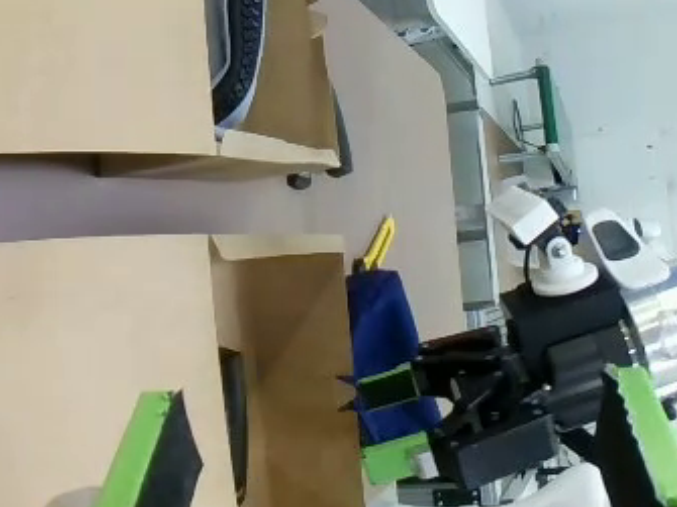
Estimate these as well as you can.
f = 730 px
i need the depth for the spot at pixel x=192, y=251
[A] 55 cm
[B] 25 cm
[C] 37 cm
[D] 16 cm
[C] 37 cm
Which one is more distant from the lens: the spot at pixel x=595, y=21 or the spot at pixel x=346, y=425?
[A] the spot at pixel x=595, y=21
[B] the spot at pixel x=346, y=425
[A] the spot at pixel x=595, y=21
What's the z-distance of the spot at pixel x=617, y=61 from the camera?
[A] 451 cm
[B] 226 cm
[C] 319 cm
[C] 319 cm
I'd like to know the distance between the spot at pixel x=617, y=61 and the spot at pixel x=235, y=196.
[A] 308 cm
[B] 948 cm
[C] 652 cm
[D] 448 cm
[A] 308 cm
